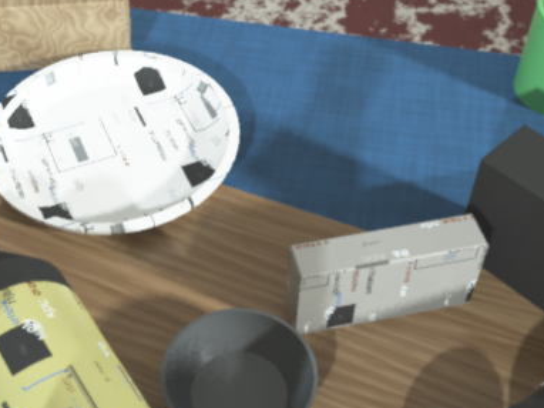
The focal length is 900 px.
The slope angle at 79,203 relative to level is 0 degrees.
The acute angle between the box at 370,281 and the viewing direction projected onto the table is 74 degrees.
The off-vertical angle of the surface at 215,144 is 61 degrees.
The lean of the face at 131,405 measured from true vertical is 41 degrees.
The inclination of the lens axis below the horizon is 49 degrees.
